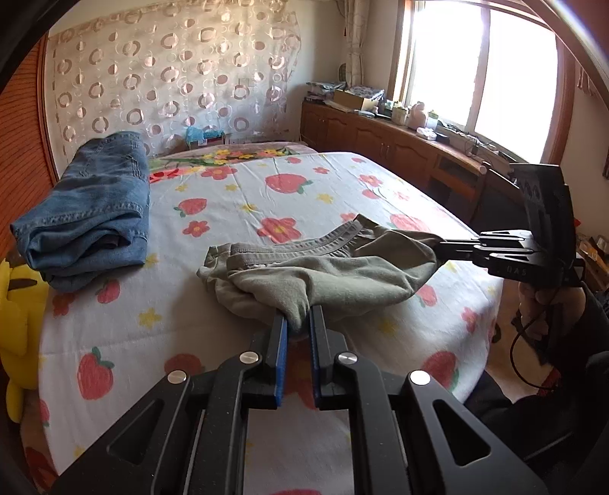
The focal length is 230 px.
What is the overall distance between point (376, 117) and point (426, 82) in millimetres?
606

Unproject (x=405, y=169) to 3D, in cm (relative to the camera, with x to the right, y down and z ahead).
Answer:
(70.7, -58.8, 137.1)

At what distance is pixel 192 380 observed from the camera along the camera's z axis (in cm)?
6.8

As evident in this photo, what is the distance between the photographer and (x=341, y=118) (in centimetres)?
164.9

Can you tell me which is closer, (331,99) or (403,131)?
(403,131)

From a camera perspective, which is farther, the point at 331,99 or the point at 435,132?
the point at 331,99

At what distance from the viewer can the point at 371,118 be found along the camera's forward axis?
147.4 centimetres

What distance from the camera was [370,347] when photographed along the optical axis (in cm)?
18.6

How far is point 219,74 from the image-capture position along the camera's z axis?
138.8cm

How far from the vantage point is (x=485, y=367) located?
16.8 centimetres

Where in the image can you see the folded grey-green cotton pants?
(335,274)

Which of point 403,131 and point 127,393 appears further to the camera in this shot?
point 403,131

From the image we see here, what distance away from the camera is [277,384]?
0.070 meters

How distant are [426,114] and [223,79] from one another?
5.284ft

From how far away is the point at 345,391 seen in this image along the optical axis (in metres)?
0.066

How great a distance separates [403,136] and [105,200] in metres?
1.588

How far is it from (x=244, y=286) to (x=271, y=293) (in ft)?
0.094

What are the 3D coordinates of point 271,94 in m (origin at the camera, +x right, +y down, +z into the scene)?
(-0.244, -1.448, 1.710)
